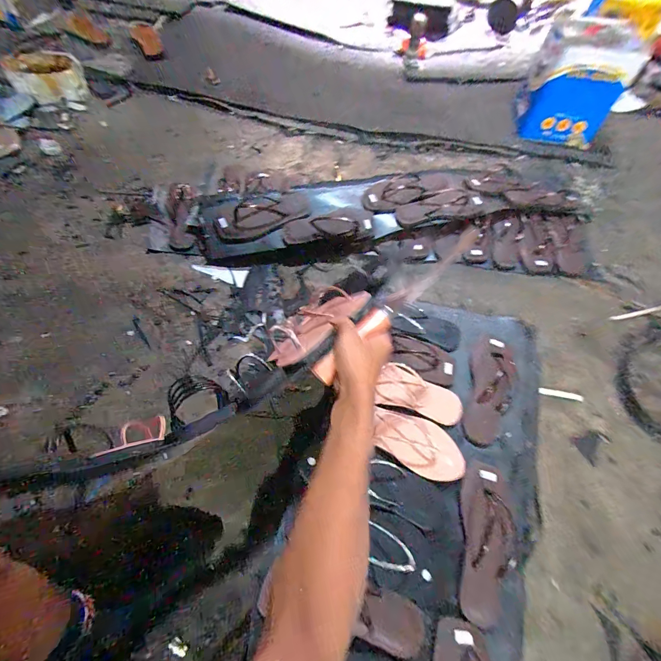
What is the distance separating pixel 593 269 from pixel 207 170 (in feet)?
3.466

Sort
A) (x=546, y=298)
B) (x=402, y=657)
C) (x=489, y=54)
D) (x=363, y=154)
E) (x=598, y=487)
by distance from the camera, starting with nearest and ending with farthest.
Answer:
(x=402, y=657) < (x=598, y=487) < (x=546, y=298) < (x=363, y=154) < (x=489, y=54)

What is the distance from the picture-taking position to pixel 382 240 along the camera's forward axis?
0.842 metres

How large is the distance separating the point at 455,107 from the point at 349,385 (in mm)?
1271

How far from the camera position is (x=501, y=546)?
21.10 inches

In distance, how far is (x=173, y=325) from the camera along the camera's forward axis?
28.59 inches

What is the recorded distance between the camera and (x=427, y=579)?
50.9cm

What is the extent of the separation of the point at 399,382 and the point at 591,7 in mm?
1536

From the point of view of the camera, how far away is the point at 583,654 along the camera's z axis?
48.9 cm

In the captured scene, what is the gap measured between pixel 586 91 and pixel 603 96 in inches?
2.44

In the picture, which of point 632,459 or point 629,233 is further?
point 629,233

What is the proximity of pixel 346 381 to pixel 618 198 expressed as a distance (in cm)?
114.1

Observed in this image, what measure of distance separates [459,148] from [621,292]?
2.076 ft

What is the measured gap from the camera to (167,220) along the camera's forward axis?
2.686ft

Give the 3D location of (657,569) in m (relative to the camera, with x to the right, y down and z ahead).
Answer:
(0.542, 0.395, 0.545)

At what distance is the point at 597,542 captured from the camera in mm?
572

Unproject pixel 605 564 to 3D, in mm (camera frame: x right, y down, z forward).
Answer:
(462, 392, 551)

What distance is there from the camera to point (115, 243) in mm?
801

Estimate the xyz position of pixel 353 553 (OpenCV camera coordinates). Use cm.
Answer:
(2.1, 20.8, 30.8)

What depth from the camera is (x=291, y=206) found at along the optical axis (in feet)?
2.663

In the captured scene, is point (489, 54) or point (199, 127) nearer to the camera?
point (199, 127)

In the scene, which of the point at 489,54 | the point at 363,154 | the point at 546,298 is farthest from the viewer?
the point at 489,54

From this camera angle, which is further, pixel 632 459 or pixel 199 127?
pixel 199 127
